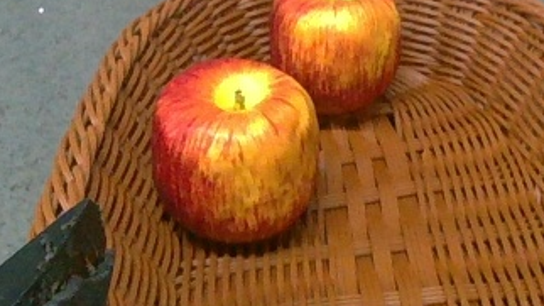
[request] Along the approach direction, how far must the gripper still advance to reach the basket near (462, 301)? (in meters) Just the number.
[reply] 0.102
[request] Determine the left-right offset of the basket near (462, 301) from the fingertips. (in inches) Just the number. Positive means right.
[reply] 1.9
